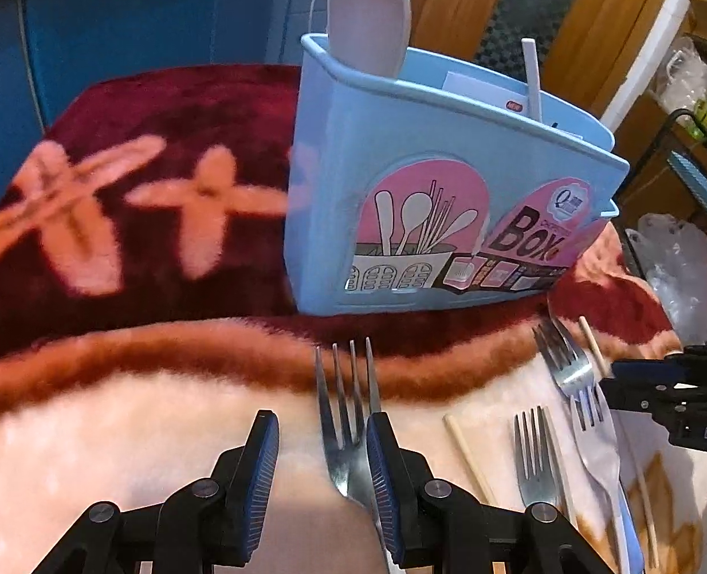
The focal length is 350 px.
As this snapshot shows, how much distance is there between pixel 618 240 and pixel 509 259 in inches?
10.94

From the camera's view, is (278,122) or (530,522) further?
(278,122)

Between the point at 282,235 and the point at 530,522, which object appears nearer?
the point at 530,522

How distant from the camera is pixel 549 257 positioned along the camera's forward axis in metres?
0.176

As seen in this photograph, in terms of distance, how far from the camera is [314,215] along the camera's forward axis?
0.126 metres

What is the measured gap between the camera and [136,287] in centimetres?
14.8

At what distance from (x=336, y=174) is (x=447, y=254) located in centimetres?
6.2

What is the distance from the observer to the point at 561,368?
0.173 metres

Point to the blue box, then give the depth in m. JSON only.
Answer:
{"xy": [425, 184], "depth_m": 0.113}

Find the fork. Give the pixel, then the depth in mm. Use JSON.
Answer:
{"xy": [348, 430], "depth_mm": 130}

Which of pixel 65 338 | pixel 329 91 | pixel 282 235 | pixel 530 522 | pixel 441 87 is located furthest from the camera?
pixel 282 235

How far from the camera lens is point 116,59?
434 millimetres

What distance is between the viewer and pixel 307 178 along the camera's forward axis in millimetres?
129

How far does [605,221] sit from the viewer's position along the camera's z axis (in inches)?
6.66

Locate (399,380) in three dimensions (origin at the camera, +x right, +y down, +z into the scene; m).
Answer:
(0.020, 0.040, 0.149)

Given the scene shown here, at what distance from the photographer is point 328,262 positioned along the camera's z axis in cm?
14.1

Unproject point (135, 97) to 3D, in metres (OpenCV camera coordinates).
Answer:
(-0.196, -0.186, 0.250)

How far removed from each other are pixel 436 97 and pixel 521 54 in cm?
140.9

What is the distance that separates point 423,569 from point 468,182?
0.479 ft
